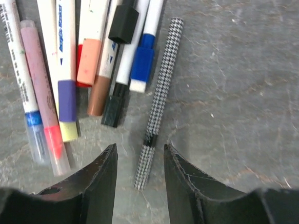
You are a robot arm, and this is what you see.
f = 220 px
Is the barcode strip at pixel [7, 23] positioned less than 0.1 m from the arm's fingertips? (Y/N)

N

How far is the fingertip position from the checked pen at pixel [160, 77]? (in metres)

Close to 0.054 m.

